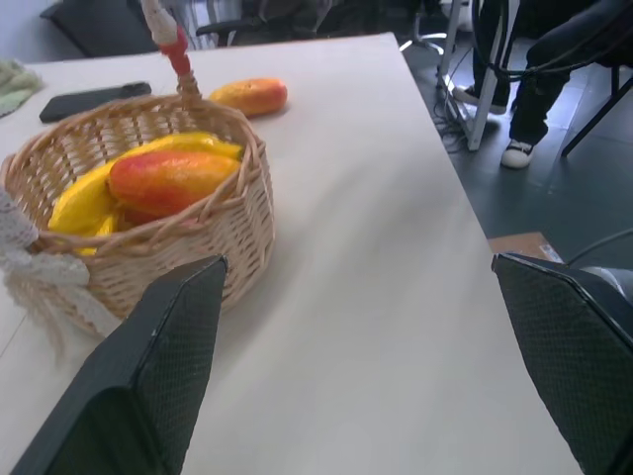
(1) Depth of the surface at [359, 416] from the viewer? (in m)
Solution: 0.240
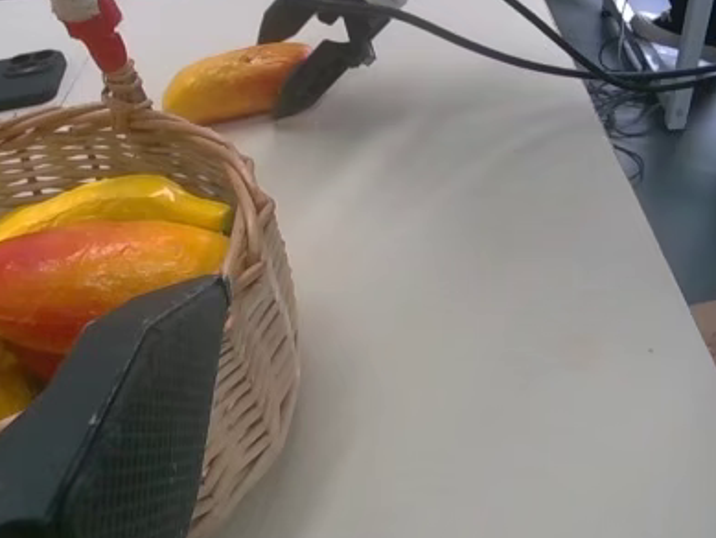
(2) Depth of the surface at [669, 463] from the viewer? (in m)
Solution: 0.288
